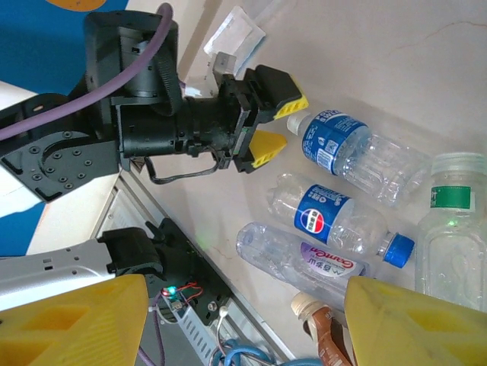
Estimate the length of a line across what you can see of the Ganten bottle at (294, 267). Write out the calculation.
Actual size ≈ 5.0 cm
Edges: (287, 282), (308, 242)
Size in pixels = √((308 - 287)² + (282 - 242)²) = 45 px
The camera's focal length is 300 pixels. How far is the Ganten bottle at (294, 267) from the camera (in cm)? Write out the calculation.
Depth = focal length · actual size / size in pixels = 300 · 5.0 / 45 = 33.3 cm
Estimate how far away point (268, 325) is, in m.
0.387
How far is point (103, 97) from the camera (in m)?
0.232
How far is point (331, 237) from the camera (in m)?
0.303
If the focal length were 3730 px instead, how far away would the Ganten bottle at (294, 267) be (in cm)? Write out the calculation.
Depth = focal length · actual size / size in pixels = 3730 · 5.0 / 45 = 414.4 cm
